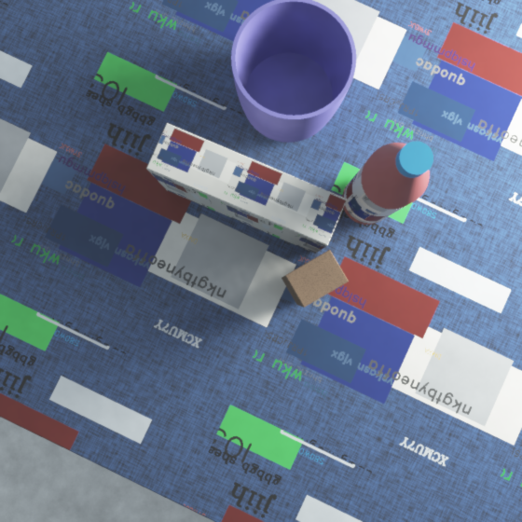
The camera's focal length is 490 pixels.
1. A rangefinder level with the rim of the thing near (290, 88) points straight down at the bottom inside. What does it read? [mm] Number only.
103
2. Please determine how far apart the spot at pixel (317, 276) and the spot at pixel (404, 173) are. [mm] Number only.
144
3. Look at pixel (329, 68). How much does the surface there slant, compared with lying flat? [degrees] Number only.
82
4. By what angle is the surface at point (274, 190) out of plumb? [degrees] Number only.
90
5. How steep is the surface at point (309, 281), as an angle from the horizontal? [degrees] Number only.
0
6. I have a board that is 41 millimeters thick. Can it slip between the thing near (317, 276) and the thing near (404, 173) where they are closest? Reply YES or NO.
YES
